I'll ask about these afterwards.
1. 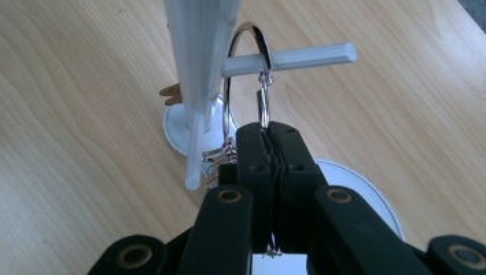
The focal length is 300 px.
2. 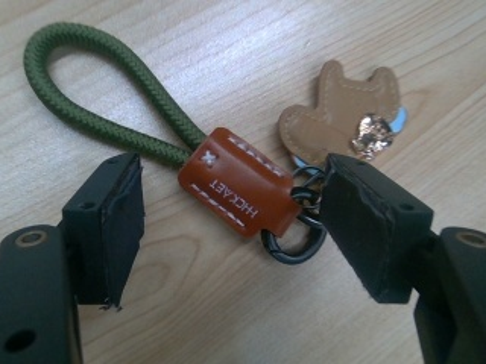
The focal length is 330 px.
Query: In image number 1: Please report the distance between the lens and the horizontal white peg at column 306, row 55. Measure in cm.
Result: 10.9 cm, roughly.
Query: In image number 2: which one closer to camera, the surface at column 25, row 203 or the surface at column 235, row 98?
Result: The surface at column 25, row 203 is in front.
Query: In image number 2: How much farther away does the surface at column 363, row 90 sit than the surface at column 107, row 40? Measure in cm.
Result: Just about 2.6 cm.
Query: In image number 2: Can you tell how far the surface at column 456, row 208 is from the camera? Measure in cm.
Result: It's roughly 14.5 cm from the lens.
